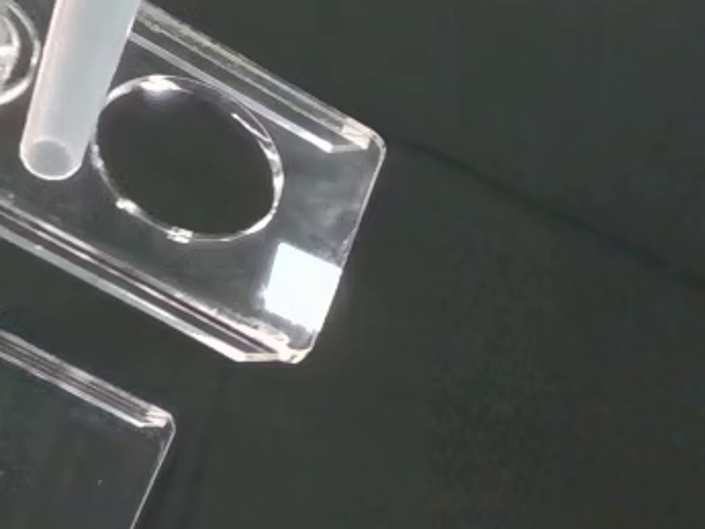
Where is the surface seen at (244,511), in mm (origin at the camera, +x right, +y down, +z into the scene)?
(-41, 93, 463)

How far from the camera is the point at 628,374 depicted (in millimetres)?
595

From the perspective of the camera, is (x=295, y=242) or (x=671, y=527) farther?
(x=671, y=527)

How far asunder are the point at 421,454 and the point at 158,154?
0.846 feet

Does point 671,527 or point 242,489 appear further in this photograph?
point 671,527

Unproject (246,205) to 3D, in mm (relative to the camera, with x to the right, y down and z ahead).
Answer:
(-25, -14, 294)

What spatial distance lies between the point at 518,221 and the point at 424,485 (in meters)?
0.166

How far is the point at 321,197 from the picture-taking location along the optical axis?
12.01 inches

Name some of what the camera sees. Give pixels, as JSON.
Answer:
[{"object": "stem", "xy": [78, 45]}]

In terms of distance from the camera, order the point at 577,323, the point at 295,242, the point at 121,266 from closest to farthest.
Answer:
the point at 121,266 < the point at 295,242 < the point at 577,323

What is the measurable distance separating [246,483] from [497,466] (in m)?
0.118

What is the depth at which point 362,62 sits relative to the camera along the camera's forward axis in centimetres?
63.2

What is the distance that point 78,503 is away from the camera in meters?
0.432

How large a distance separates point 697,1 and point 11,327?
0.517 metres

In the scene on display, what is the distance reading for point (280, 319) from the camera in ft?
0.913

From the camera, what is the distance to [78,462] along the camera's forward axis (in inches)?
17.31

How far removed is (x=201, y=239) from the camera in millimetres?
281

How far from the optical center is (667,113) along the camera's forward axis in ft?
2.374
